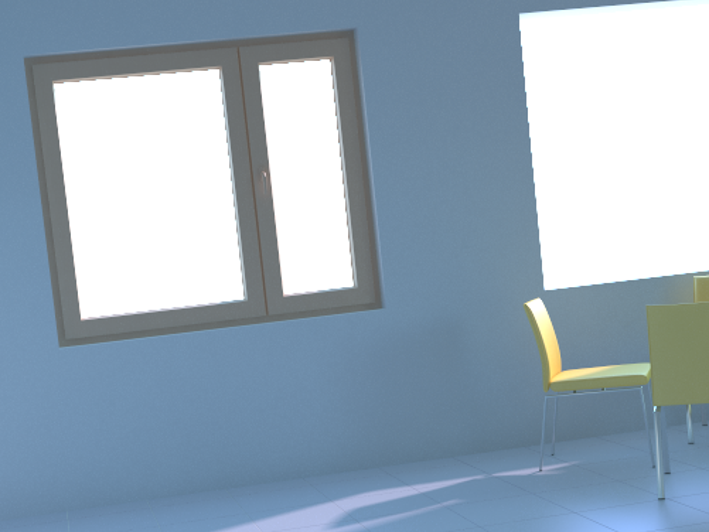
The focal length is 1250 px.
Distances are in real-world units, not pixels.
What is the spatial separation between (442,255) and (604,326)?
2.81ft

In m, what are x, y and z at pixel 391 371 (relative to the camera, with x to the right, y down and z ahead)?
(0.17, 0.48, 5.72)

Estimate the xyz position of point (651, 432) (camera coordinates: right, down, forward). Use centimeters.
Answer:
(138, 78, 594)

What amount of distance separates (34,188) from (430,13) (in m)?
1.94

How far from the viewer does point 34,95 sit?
5409mm

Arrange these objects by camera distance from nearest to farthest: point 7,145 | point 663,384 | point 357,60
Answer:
point 663,384 < point 7,145 < point 357,60

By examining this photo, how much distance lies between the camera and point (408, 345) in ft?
18.8

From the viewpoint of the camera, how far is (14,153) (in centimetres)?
531

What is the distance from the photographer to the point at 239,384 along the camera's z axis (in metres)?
5.55

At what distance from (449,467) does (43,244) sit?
2.02 meters

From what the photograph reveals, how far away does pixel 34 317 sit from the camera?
533 cm

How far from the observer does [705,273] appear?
240 inches

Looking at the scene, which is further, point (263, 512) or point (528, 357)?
point (528, 357)

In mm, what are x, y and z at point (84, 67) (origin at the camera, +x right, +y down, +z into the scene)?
(-1175, -864, 5441)

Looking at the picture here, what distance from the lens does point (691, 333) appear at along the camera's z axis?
450cm

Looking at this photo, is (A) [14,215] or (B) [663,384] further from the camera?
(A) [14,215]

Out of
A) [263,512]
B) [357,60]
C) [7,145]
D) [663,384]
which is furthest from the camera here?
[357,60]

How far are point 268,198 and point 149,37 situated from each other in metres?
0.87

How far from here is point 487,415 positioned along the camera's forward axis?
5.83m

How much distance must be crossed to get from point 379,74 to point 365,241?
0.75 metres

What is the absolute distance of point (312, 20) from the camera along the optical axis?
5.63 m

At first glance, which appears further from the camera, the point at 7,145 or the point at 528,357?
the point at 528,357

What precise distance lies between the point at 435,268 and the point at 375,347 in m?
0.45
